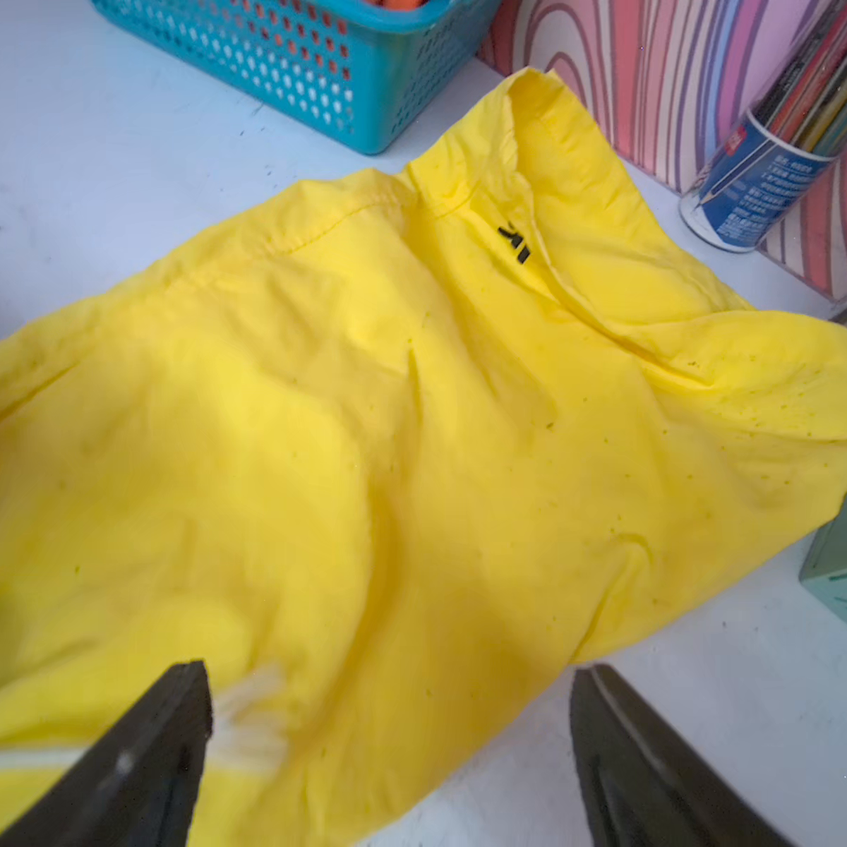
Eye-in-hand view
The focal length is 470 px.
Question: Before grasping the small black logo at [514, 242], what lateral and vertical alignment move is needed?
[1] 2.7 in right / 1.9 in up [2] 2.7 in left / 1.9 in down [3] 2.7 in right / 1.9 in down [4] 2.7 in left / 1.9 in up
Answer: [1]

Question: if the hand moves 6.4 in straight ahead, does it still fall short of the small black logo at [514, 242]
[1] No [2] Yes
Answer: [2]

